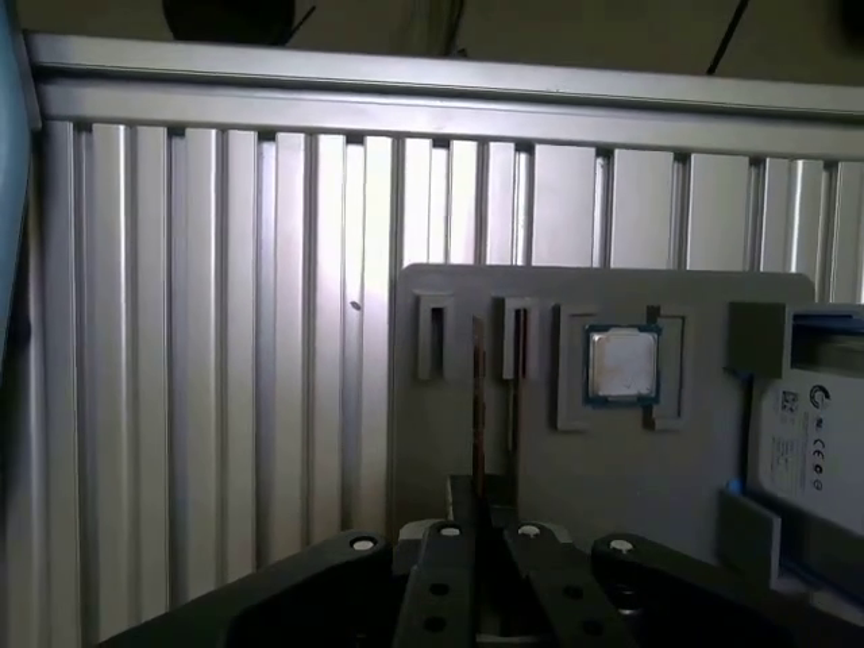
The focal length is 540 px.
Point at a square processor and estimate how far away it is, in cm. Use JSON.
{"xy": [623, 371], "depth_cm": 24.2}
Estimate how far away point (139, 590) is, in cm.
24.6
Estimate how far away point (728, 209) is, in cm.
26.1
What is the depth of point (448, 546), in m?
0.11
